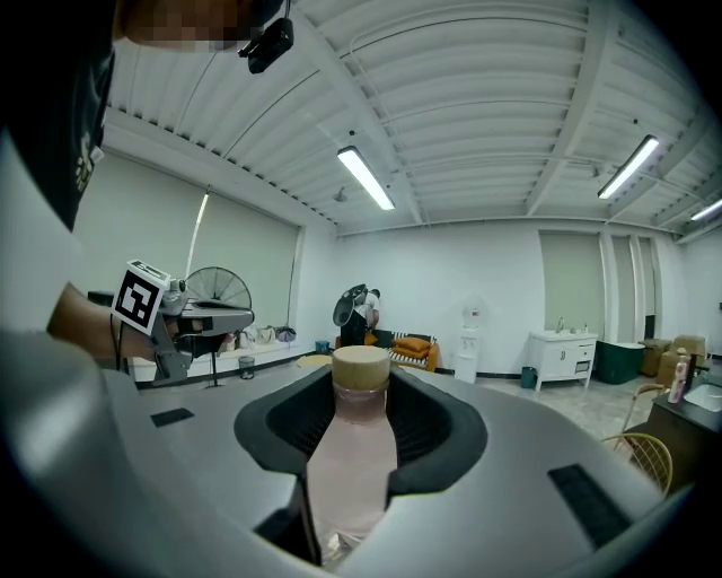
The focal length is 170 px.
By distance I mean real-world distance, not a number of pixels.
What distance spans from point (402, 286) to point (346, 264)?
139.0 cm

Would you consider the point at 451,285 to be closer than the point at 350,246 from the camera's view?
Yes

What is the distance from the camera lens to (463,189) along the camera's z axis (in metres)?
2.16

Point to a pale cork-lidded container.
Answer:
(359, 452)

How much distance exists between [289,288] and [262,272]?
2.154 ft

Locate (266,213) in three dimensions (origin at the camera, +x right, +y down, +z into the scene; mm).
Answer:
(-1641, -1247, 2688)

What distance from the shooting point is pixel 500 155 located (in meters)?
1.38

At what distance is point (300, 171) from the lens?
2098mm

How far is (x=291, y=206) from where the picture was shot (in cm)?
283.9

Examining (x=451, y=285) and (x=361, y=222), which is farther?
(x=361, y=222)

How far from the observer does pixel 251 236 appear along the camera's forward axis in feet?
8.21

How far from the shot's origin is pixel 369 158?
6.036ft

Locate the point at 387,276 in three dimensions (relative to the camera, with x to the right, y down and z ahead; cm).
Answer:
(55.4, -17.7, 343.8)

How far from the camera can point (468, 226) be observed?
2745 mm

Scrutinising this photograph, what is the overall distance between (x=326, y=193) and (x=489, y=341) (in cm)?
366.8

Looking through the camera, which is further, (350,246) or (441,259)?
(350,246)

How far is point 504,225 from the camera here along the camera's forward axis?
241.5cm

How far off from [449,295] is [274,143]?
3.39 meters
